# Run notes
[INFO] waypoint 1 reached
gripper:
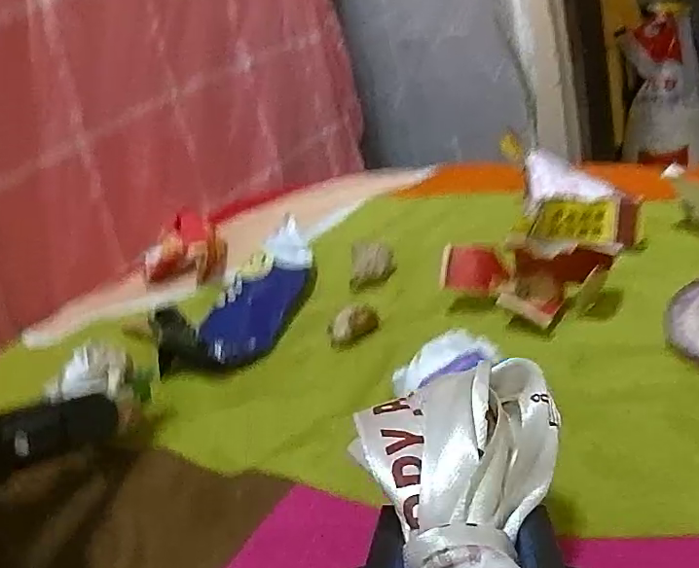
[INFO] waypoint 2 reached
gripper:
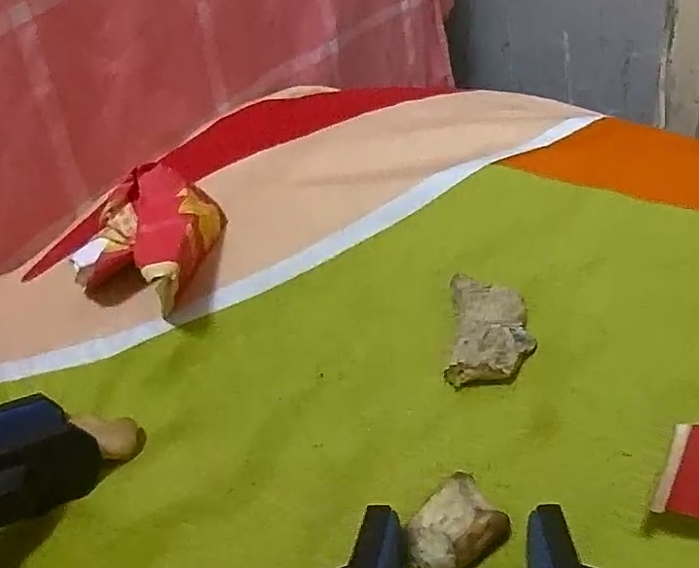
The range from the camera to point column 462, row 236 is 17.8 cm.
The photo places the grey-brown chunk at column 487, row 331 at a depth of 15.0 cm.
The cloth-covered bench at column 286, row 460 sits 13.3 cm from the camera.
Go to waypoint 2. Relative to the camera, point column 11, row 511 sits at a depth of 11.6 cm.
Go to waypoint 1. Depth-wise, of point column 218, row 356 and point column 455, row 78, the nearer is point column 218, row 356.
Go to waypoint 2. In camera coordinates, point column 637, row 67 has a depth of 52.2 cm.
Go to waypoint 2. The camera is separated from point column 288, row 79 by 37.0 cm.
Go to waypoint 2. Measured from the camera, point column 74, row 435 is 13.3 cm away.
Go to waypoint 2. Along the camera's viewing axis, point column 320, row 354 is 15.6 cm out.
